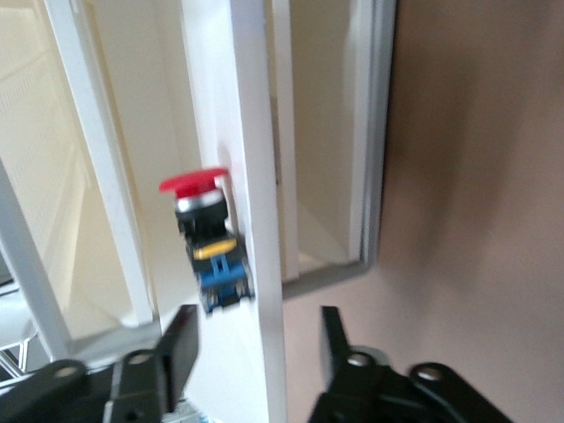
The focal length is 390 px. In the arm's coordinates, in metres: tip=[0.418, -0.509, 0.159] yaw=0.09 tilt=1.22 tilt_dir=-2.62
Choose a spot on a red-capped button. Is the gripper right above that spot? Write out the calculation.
Red-capped button: at (189, 184)
Where the gripper would land: (529, 247)
Gap right in the image ≈ -0.067 m
Gap up in the image ≈ 0.045 m
Image right, in the arm's axes = (cos(yaw), sin(yaw)) = (cos(0.09), sin(0.09)) = (0.996, 0.090)
Image up, in the arm's axes = (-sin(yaw), cos(yaw)) = (-0.090, 0.996)
Move = gap right * image right + gap up * image up = -0.067 * (0.996, 0.090) + 0.045 * (-0.090, 0.996) = (-0.071, 0.039) m
Goal = tip + move = (0.418, -0.509) + (-0.071, 0.039) = (0.347, -0.470) m
Length of the move = sqrt((-0.071)^2 + 0.039^2) = 0.081 m
Lined up (within 0.02 m)? 0.081 >= 0.02, so no
